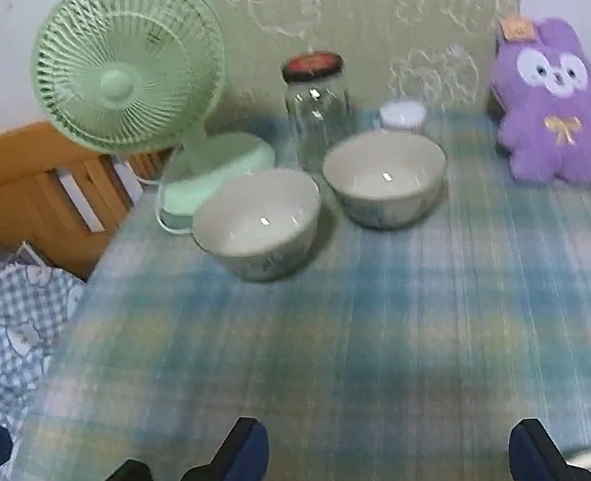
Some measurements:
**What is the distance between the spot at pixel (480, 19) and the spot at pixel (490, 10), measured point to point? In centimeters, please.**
around 1.9 centimeters

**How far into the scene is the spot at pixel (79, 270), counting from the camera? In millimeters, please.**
around 989 millimeters

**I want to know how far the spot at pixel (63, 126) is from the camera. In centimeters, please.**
around 43.1 centimeters

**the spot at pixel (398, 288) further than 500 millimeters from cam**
no

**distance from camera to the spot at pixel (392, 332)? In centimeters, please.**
around 35.4 centimeters

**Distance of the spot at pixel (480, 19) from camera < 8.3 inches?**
no

